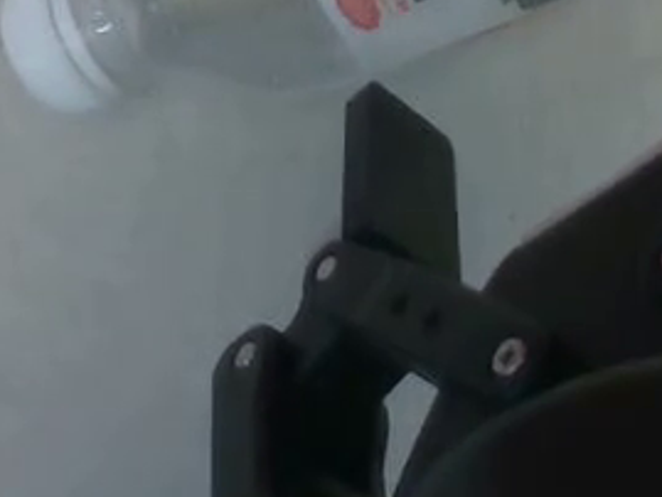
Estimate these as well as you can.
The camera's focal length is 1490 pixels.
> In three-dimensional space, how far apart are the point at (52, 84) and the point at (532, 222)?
About 14.0 centimetres.
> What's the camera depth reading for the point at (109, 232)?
About 40.5 centimetres.
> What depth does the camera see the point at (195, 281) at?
About 41.5 centimetres.
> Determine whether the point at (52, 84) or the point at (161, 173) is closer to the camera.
The point at (52, 84).
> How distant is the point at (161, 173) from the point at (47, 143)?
About 2.9 centimetres.
